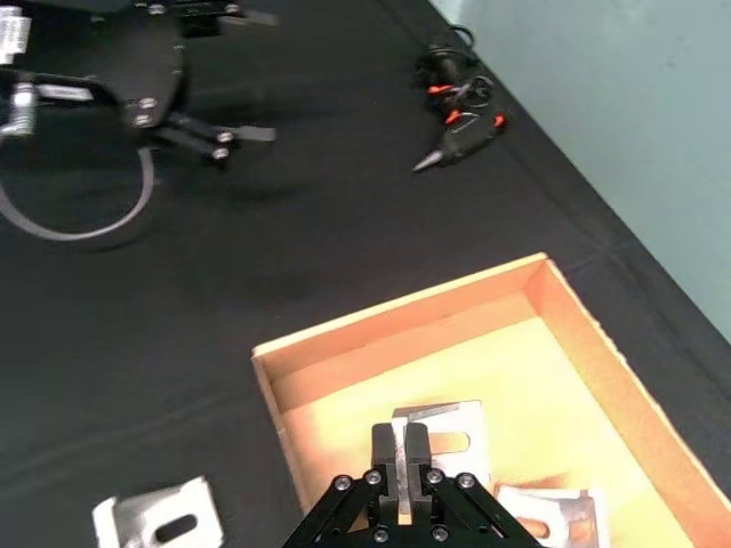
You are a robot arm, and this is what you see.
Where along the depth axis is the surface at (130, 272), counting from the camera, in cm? 29.7 cm
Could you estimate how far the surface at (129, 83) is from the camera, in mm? 234 mm
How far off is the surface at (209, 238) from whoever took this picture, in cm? 32.0 cm
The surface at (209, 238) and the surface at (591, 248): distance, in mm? 299 mm
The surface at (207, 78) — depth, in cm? 41.3 cm
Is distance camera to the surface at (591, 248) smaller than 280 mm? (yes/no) No
